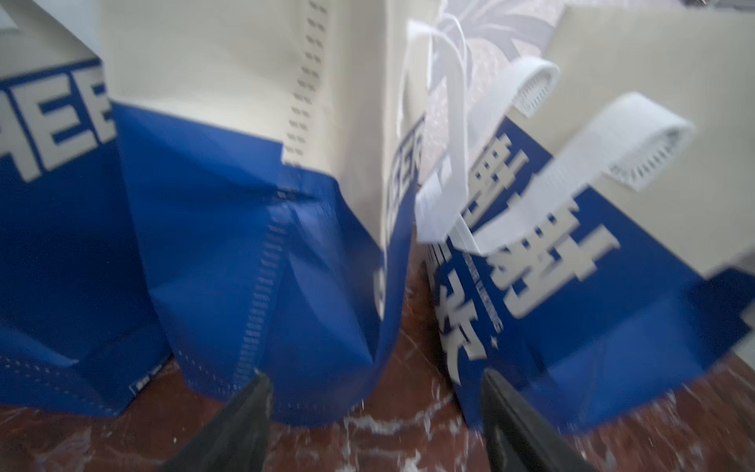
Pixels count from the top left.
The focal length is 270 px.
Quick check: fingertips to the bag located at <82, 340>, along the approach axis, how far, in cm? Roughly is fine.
3 centimetres
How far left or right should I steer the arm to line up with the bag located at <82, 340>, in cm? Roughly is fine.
left: 15 centimetres
